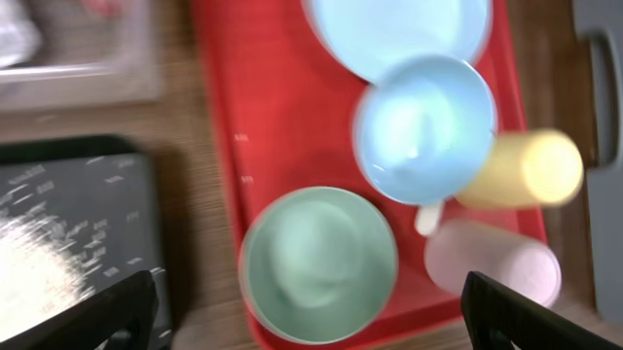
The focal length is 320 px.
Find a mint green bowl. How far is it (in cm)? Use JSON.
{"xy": [318, 262], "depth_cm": 28.4}
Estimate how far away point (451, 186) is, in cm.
26.7
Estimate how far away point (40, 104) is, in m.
0.249
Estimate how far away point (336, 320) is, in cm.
25.9
